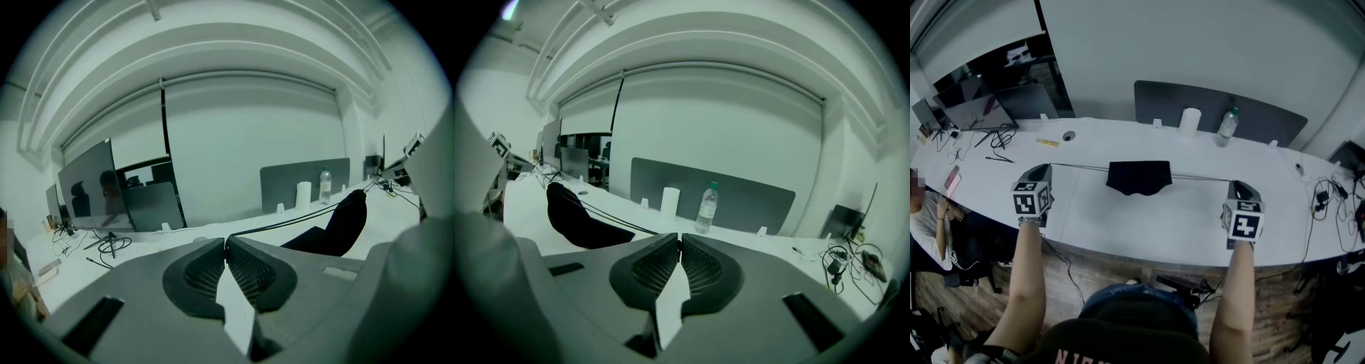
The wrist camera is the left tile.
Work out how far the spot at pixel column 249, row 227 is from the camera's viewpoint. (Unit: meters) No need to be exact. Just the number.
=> 0.46
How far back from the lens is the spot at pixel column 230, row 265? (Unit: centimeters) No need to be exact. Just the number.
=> 10
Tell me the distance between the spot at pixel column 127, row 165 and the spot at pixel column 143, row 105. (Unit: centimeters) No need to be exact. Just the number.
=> 48
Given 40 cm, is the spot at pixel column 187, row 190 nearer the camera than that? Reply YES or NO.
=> NO.
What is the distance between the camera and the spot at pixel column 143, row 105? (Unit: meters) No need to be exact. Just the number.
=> 0.59
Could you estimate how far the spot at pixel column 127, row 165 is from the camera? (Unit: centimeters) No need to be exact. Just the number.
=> 66
